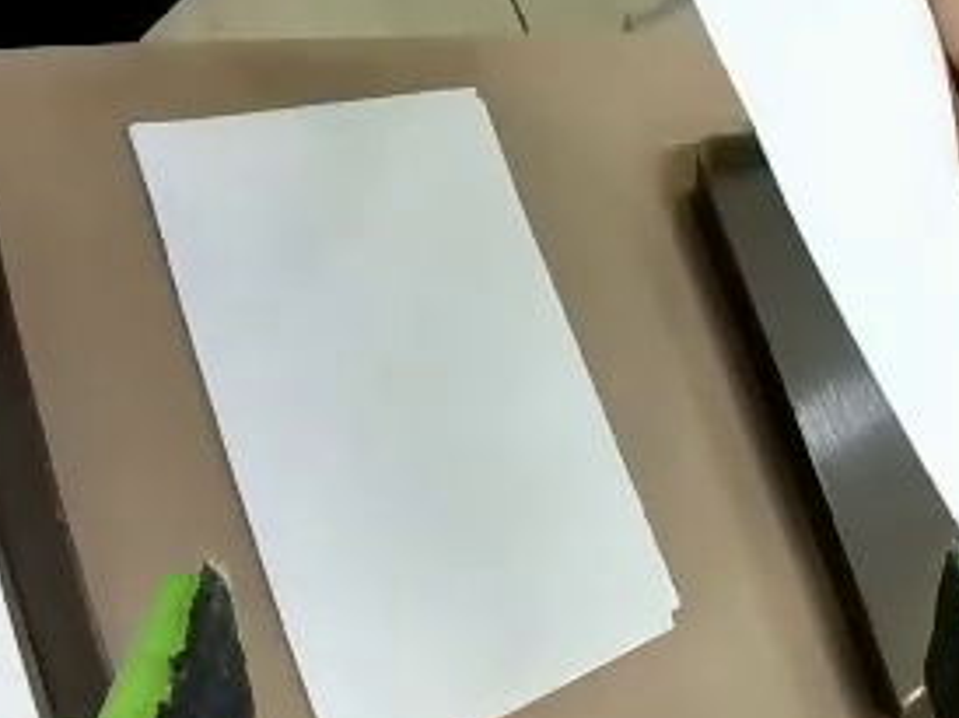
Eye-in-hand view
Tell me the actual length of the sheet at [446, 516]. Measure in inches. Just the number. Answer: 11.7
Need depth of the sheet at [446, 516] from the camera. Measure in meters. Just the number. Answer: 0.558
